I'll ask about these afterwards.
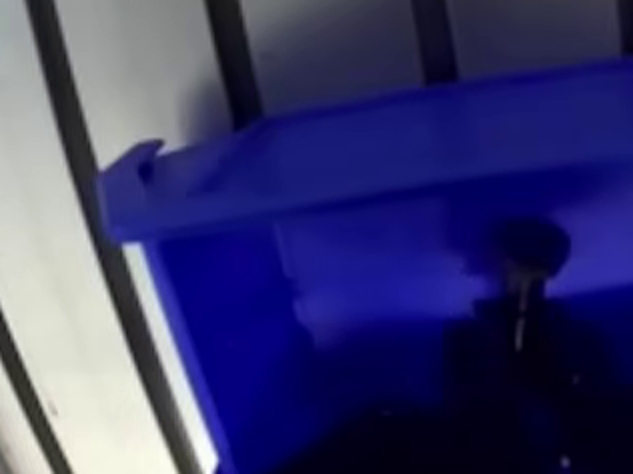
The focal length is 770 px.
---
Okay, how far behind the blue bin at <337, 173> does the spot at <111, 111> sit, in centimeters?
6.9
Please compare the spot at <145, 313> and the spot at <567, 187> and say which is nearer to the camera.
spot at <567, 187>
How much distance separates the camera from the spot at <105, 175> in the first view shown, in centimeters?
15.9
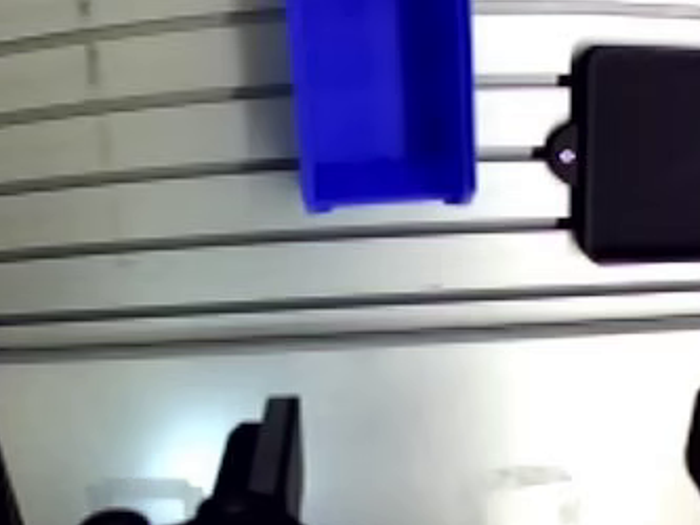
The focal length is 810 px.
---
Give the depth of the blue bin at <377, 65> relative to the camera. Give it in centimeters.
51.1
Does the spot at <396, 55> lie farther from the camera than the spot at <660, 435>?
nope
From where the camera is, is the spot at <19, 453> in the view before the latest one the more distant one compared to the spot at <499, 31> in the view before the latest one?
yep
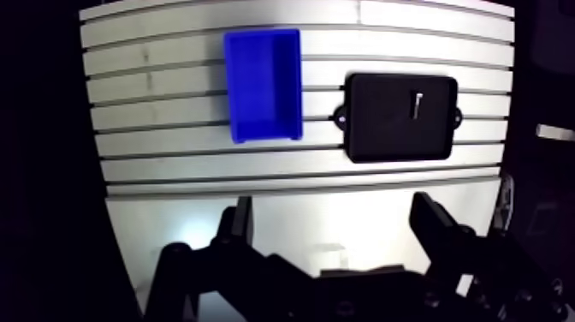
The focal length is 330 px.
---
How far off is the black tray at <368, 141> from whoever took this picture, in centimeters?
54.0
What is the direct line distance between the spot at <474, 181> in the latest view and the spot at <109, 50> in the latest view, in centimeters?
72.2
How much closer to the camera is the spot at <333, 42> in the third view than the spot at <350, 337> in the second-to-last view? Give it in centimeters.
8.1
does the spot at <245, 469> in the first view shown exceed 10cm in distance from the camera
yep
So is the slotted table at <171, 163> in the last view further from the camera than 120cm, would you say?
nope
